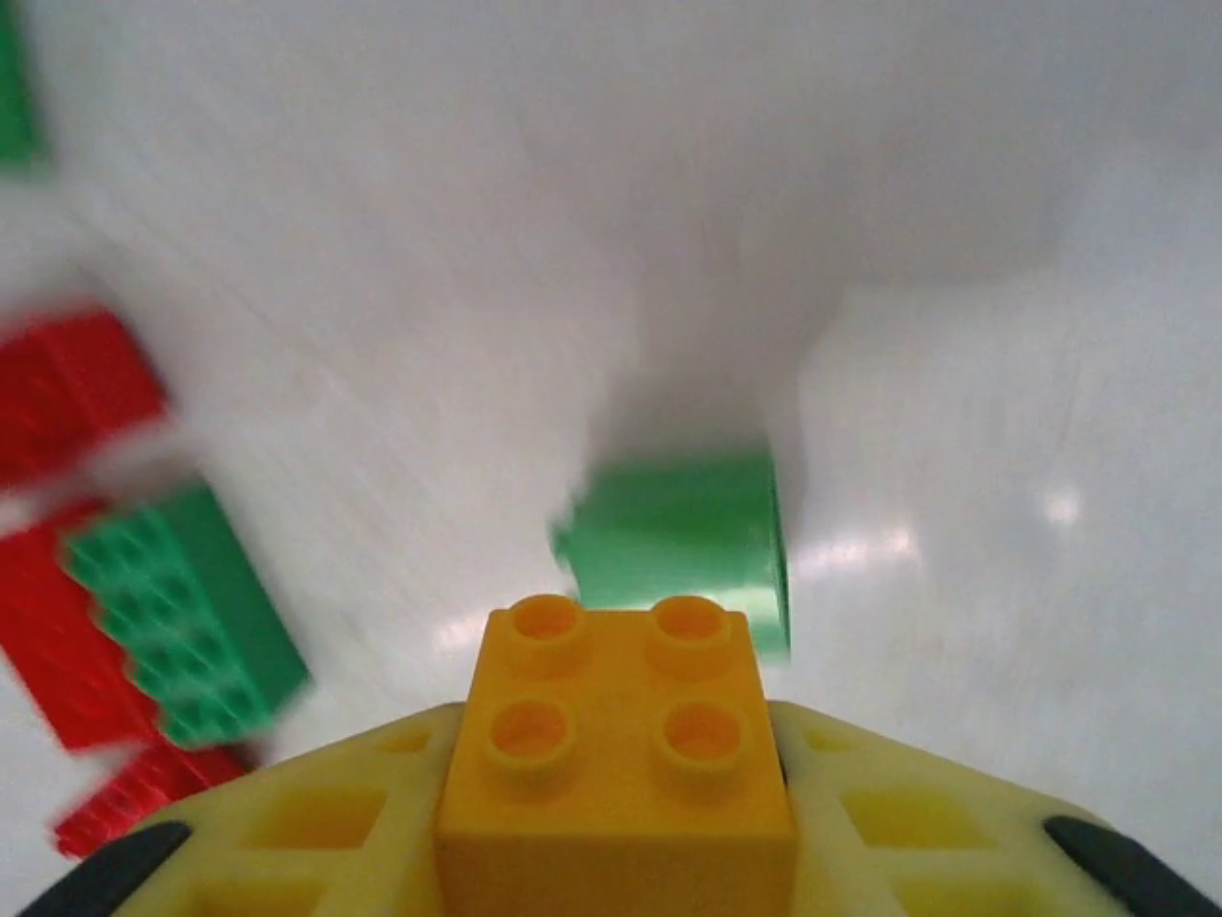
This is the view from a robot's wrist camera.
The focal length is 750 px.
Would moving the green lego at pixel x=167, y=572 a bit to the right, as the camera sees it, bring it sideways closer to the orange lego at pixel x=617, y=784? Answer: yes
Which direction would be a mistaken instruction for sliding from the red lego at pixel x=69, y=667 over to the orange lego at pixel x=617, y=784 in this image, right or left? Answer: left
If a ripple spread out evenly in all directions from the camera, which object would it pass first, the orange lego at pixel x=617, y=784 or the red lego at pixel x=69, y=667? Answer: the orange lego
Suppose a depth-based mist overlay is applied to the picture. Which of the orange lego at pixel x=617, y=784 or the red lego at pixel x=69, y=667 would be hidden more by the mist? Answer: the red lego
